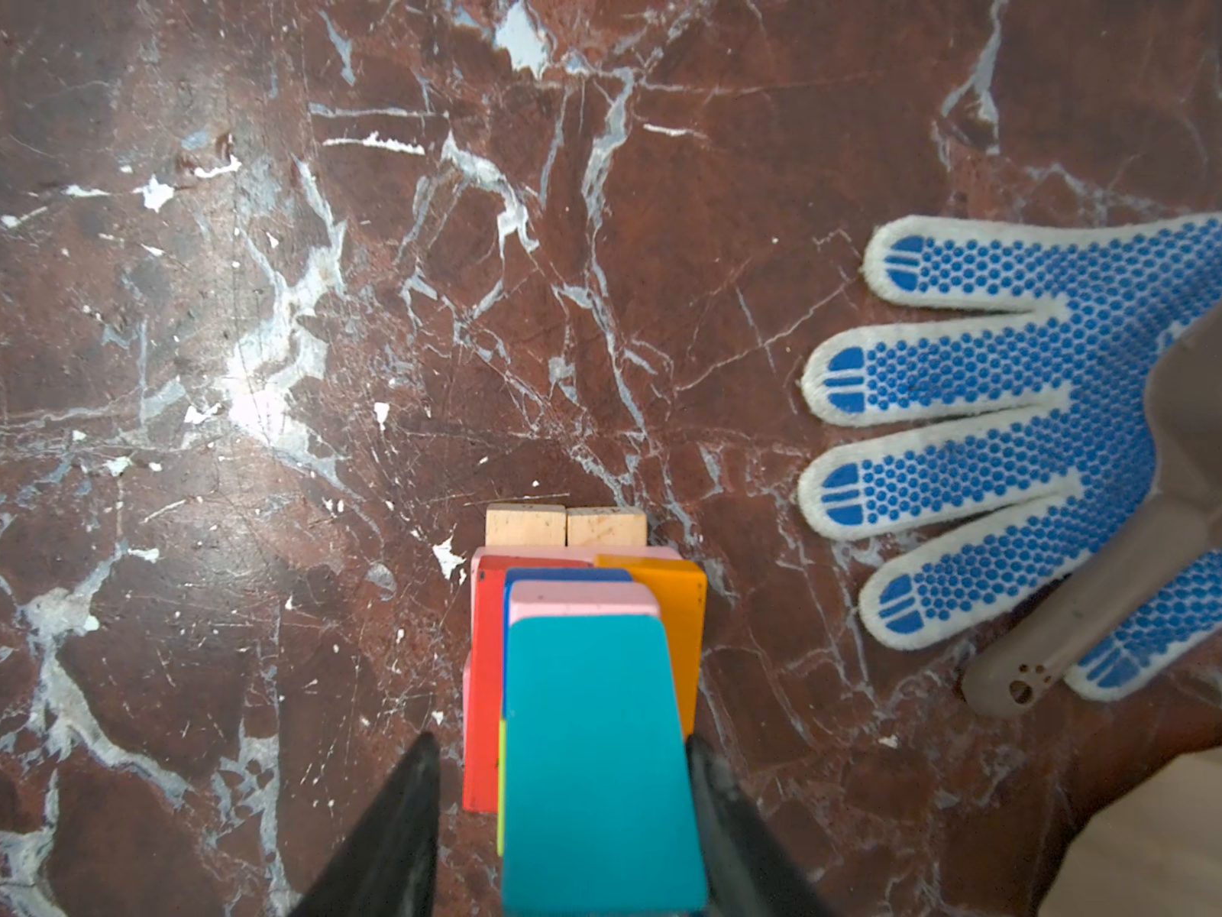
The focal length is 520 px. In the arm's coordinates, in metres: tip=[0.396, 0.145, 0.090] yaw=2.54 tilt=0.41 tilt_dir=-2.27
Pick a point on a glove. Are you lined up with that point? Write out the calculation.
Glove: at (1084, 300)
Spot straight below the gripper: (547, 758)
Offset right in the image ≈ 0.177 m
Offset up in the image ≈ 0.094 m
Image right, in the arm's axes = (cos(yaw), sin(yaw)) = (cos(2.54), sin(2.54)) = (-0.824, 0.566)
Image up, in the arm's axes = (-sin(yaw), cos(yaw)) = (-0.566, -0.824)
Move = offset right * image right + offset up * image up = 0.177 * (-0.824, 0.566) + 0.094 * (-0.566, -0.824) = (-0.199, 0.023) m
Goal = tip + move = (0.396, 0.145) + (-0.199, 0.023) = (0.197, 0.168) m
Length of the move = sqrt((-0.199)^2 + 0.023^2) = 0.200 m
Lined up (within 0.02 m)? 0.200 >= 0.02, so no
